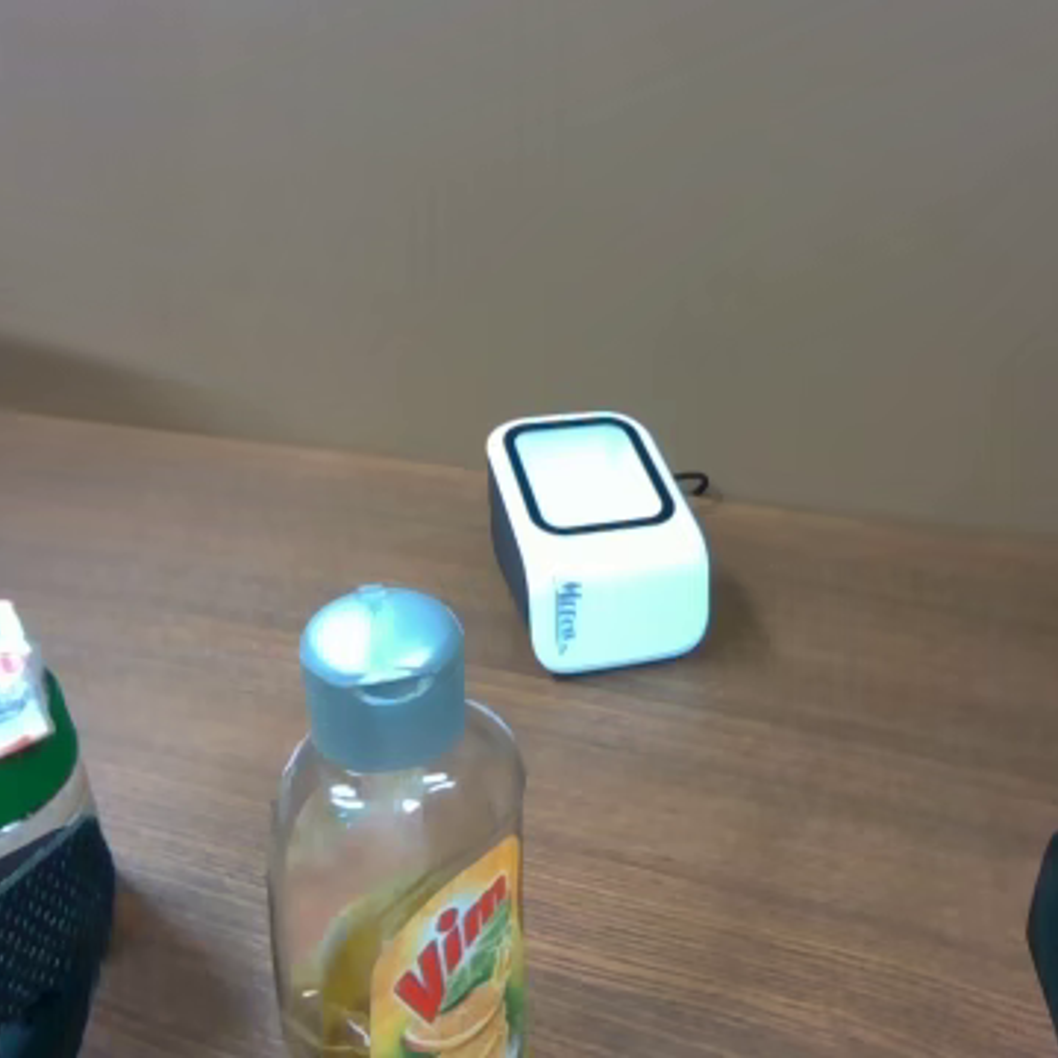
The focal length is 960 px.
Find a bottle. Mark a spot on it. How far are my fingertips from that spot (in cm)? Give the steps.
Where the fingertips would meet: at (569, 877), depth ≈ 9.5 cm
Bottle: at (395, 856), depth ≈ 18.5 cm
Ahead = object depth - fingertip depth = 18.5 - 9.5 = 9.0 cm
Right of the fingertips ≈ -3.4 cm
Down from the fingertips ≈ 2.9 cm
Straight-line distance = sqrt(ahead^2 + right^2 + down^2) = sqrt(9.0^2 + (-3.4)^2 + 2.9^2) = 10.0 cm
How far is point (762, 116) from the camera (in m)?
0.530
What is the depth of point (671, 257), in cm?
57.9
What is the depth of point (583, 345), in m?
0.621
